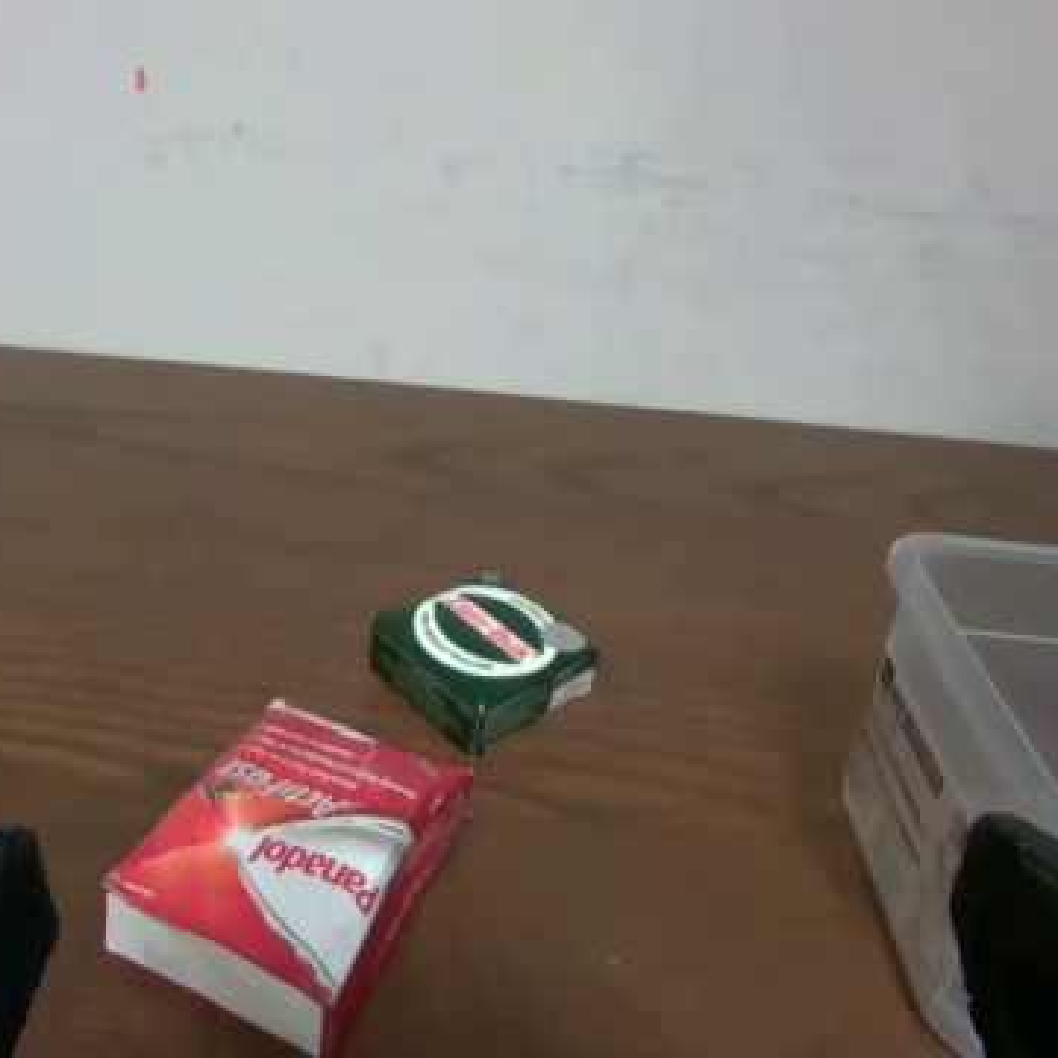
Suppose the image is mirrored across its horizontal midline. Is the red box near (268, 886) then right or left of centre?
Left.
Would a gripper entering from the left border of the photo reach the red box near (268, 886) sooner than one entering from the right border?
Yes.
